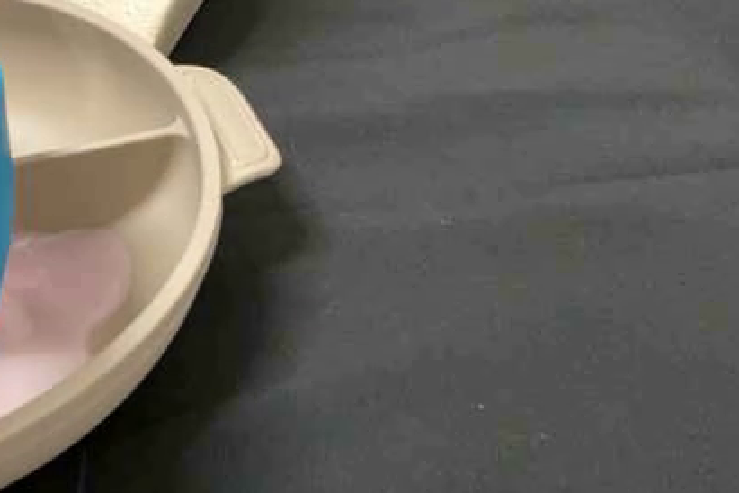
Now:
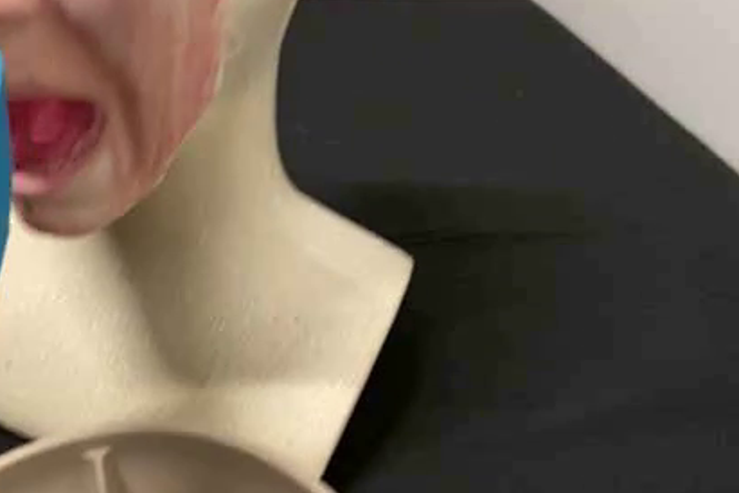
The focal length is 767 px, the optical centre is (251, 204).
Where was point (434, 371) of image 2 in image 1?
[290, 2]
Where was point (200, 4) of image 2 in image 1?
out of view
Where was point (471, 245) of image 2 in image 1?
out of view
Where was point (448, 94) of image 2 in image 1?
out of view
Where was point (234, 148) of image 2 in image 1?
out of view
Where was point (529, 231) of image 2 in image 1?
out of view
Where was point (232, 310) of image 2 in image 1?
out of view
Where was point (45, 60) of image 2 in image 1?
out of view
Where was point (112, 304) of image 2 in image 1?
out of view
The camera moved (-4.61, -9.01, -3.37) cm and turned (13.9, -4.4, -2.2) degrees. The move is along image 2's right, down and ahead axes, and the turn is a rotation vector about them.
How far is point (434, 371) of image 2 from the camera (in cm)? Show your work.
In image 1: (290, 2)
Lens distortion: small
Corrected for the turn = (290, 2) rotated by (-13.9, 4.4, 2.2) degrees = (351, 195)
Parallax in y = 195 - 371 = -176 px
Pixels from centre = 195 - 204 = -9 px
Depth = (focal length * move down - pixels from centre * move ahead) / parallax = (767 * (-9.01) - (-9) * (-3.37)) / (-176) = (-6910.67 - 30.33) / (-176) = -6941 / (-176) = 39.4 cm
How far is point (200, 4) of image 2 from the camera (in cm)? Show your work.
In image 1: out of view, so can't triangulate
Depth ~ 22.5 cm
